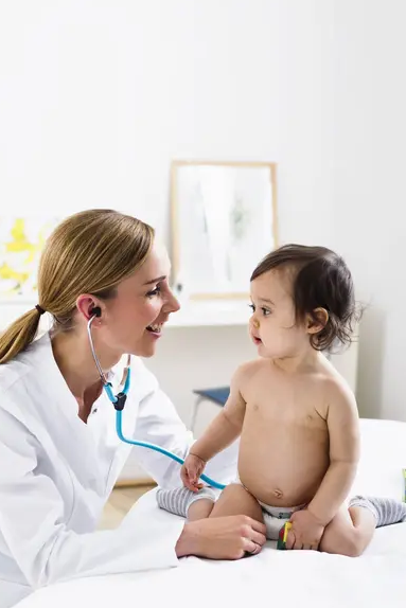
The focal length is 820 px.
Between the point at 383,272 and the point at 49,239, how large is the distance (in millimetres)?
2296

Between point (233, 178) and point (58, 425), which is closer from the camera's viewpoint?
point (58, 425)

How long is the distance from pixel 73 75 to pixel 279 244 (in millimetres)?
1204

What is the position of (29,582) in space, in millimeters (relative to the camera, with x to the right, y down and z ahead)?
(-284, 454, 1335)

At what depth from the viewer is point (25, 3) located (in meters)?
3.45

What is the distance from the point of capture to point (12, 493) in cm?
129

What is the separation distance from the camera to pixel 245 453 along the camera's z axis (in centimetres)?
144

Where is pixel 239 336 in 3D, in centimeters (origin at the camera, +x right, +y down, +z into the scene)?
(17, 15, 384)

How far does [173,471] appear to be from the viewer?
5.71ft

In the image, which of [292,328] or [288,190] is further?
[288,190]

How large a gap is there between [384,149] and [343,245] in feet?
1.77

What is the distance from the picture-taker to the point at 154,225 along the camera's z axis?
12.0 feet

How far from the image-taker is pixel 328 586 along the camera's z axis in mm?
1118

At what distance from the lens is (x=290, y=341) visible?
4.51 ft

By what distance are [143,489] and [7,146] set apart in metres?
1.58

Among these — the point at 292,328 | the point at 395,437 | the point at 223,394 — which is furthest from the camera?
the point at 223,394

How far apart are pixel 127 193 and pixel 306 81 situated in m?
1.03

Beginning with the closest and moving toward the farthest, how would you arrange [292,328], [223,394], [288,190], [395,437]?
1. [292,328]
2. [395,437]
3. [223,394]
4. [288,190]

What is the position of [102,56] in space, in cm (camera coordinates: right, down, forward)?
(-44, -107, 356)

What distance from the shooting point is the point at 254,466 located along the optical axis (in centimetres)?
141

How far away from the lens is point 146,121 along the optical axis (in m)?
3.63

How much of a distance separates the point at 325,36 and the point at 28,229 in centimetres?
168
